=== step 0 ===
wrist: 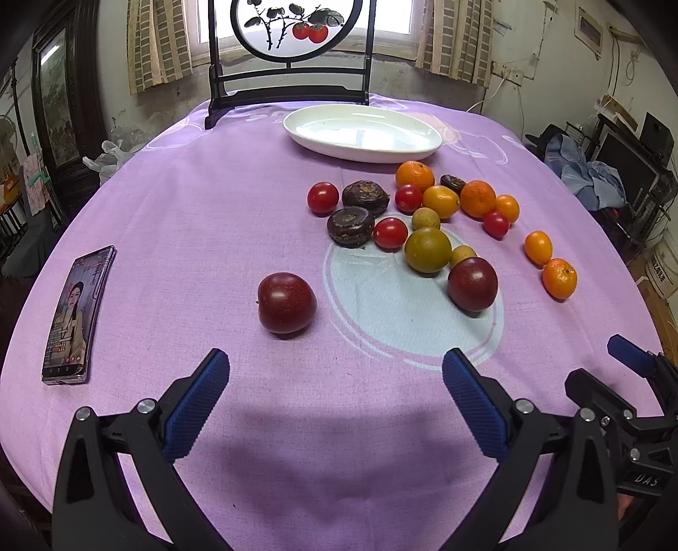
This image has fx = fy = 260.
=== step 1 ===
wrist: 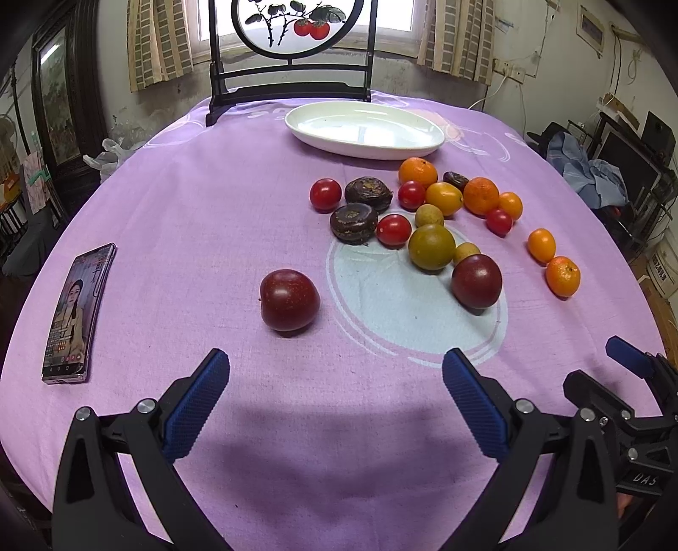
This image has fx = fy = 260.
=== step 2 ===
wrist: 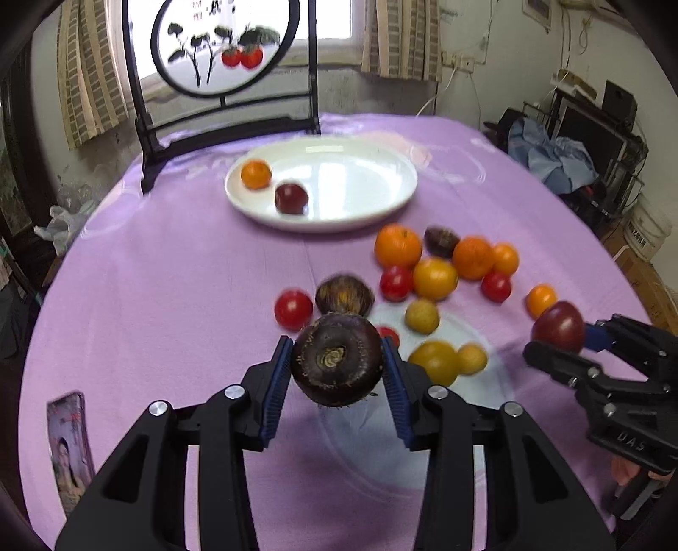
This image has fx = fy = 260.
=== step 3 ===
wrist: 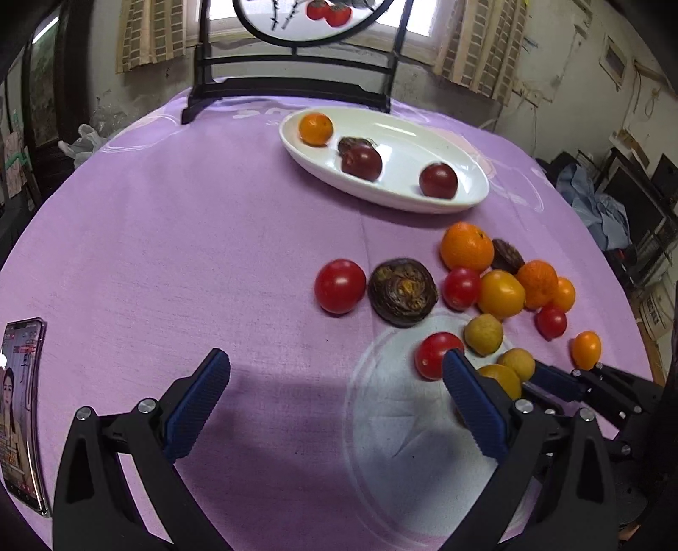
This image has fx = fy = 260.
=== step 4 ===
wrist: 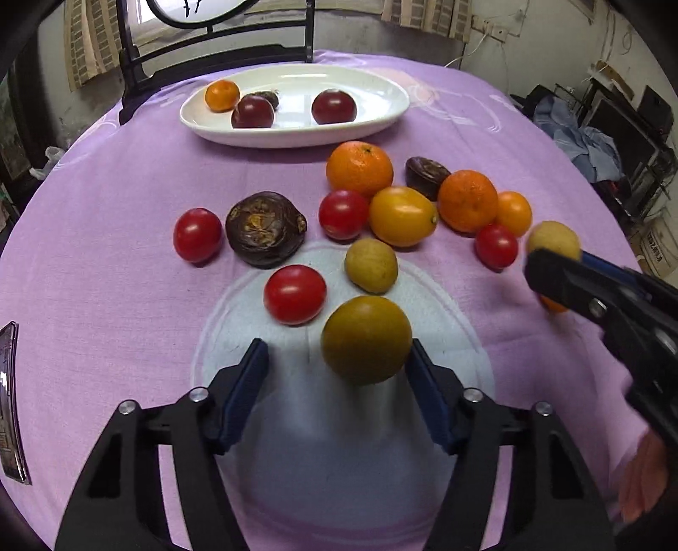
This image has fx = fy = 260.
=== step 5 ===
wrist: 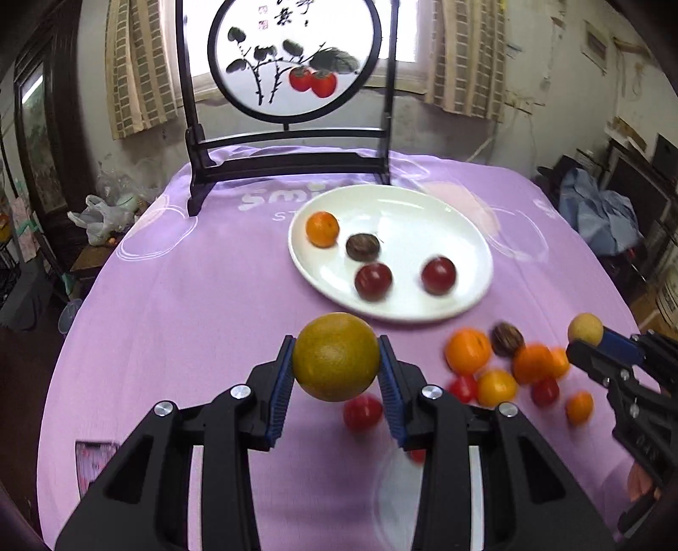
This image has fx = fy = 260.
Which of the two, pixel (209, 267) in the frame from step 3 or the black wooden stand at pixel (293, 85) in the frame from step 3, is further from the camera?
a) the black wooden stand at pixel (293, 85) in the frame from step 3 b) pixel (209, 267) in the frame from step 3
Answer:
a
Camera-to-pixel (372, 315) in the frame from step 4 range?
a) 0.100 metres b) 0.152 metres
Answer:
a
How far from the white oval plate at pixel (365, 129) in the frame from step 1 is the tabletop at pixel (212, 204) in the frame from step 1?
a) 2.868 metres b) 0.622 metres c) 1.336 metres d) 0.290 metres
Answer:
d
